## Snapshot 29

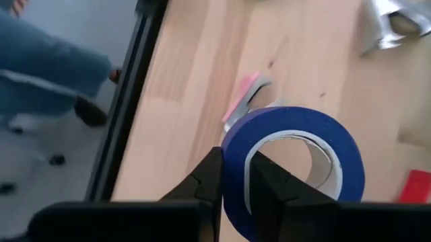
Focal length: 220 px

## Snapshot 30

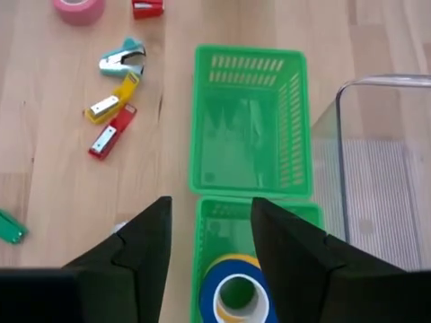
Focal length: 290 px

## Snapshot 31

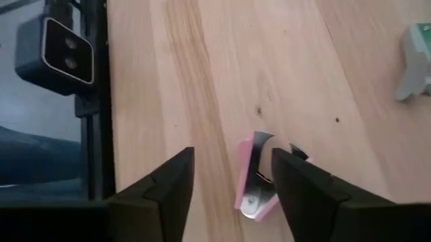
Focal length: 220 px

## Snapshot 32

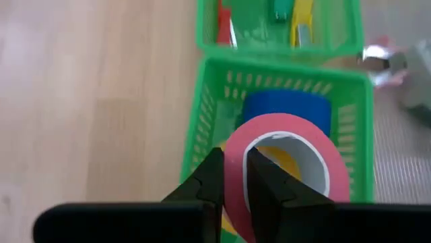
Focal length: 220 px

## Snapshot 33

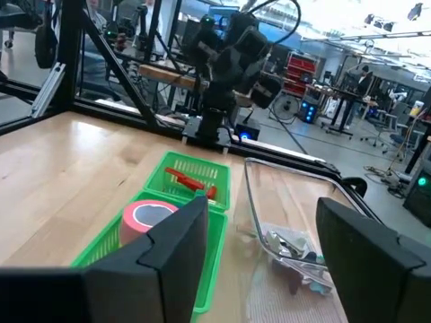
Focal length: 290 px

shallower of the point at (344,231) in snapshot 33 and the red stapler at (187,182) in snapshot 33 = point at (344,231) in snapshot 33
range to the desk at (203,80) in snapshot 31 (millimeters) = 178
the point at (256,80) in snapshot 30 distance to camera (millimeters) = 338
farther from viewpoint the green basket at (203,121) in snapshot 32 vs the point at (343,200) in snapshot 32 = green basket at (203,121) in snapshot 32
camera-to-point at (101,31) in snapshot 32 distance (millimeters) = 207
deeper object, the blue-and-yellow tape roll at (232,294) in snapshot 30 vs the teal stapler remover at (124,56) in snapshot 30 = teal stapler remover
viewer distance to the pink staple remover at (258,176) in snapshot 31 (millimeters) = 139
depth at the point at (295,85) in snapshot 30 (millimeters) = 312
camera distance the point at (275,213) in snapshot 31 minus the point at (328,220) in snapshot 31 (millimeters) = 80
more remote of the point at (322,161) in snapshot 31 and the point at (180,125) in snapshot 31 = point at (180,125) in snapshot 31
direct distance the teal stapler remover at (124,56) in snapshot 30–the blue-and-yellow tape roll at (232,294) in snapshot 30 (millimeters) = 279
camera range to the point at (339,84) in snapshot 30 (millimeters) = 367
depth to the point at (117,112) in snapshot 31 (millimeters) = 191
